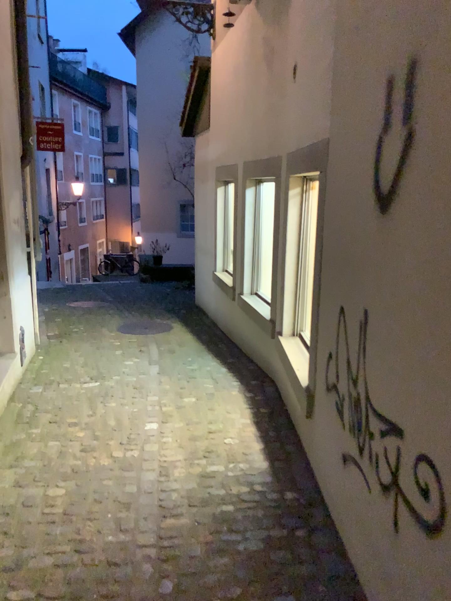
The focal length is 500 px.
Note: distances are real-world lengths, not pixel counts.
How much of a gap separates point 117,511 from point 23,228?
120 inches

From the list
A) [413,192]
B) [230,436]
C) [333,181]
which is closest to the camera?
[413,192]

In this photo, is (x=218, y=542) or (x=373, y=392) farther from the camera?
(x=218, y=542)

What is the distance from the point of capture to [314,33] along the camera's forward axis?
101 inches

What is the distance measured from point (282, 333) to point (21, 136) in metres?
2.85

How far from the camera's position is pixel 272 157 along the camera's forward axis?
12.5 ft

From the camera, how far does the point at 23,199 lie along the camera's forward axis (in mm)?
4477

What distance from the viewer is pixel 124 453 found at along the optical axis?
281 cm

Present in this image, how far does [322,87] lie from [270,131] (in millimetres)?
1426

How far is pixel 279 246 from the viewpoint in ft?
12.9

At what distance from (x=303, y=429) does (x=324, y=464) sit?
50 centimetres

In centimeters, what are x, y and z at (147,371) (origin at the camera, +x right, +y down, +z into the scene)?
(-67, 68, 436)

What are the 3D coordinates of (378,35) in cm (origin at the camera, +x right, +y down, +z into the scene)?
(51, -86, 165)

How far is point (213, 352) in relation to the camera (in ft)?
16.2

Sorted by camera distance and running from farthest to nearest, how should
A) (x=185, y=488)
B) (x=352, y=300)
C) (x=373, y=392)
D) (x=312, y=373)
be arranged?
(x=312, y=373), (x=185, y=488), (x=352, y=300), (x=373, y=392)

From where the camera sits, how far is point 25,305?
14.4 ft

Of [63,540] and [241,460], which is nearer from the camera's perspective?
[63,540]

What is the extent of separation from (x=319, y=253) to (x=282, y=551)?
1.38 metres

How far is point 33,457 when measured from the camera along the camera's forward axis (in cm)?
275

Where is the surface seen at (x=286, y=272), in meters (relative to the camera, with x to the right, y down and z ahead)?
(0.48, -0.17, 3.82)

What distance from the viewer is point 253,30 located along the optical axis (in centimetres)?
435

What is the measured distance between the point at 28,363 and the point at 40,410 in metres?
1.12

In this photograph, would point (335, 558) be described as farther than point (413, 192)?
Yes
